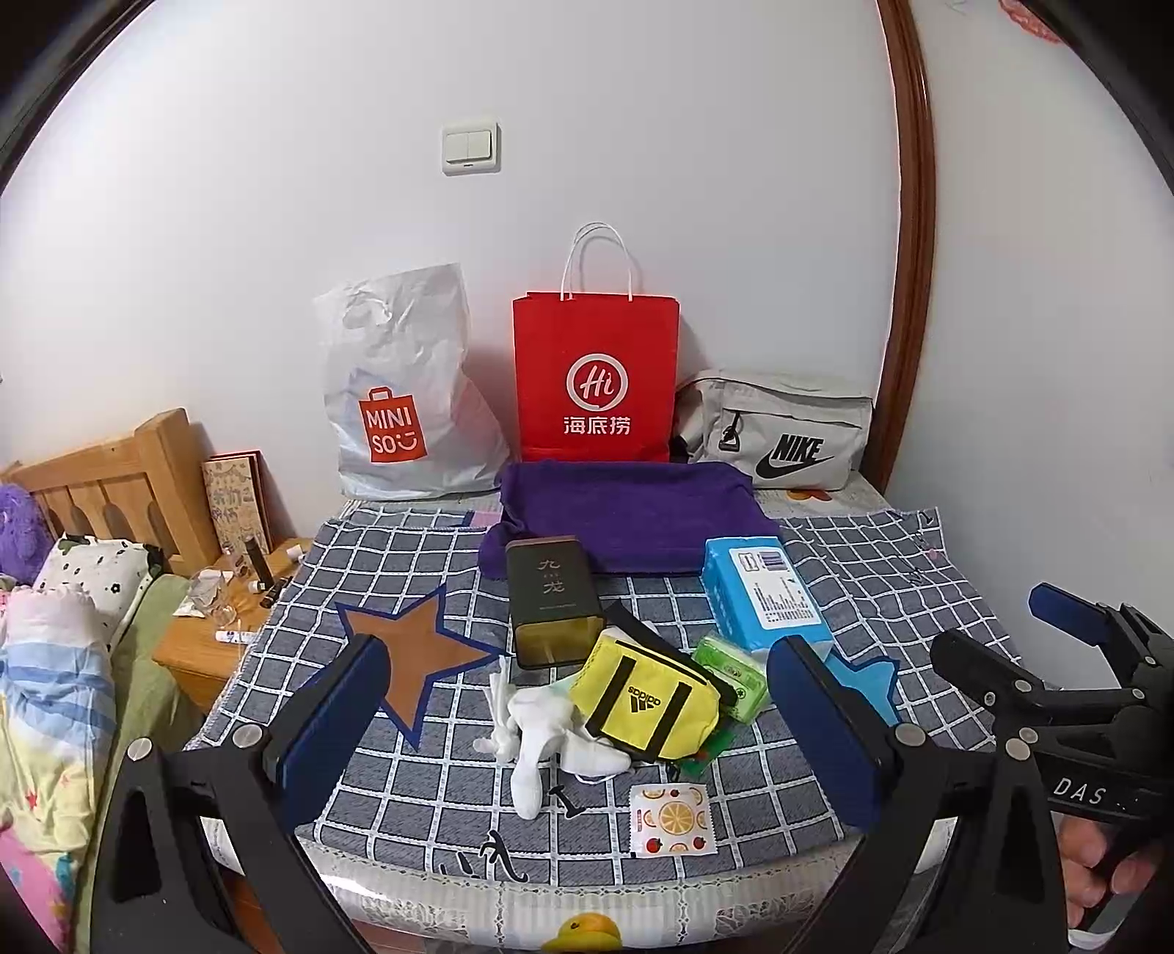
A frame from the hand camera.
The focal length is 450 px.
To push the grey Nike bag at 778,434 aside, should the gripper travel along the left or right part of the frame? Right
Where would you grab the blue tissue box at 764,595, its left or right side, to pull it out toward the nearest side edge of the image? Right
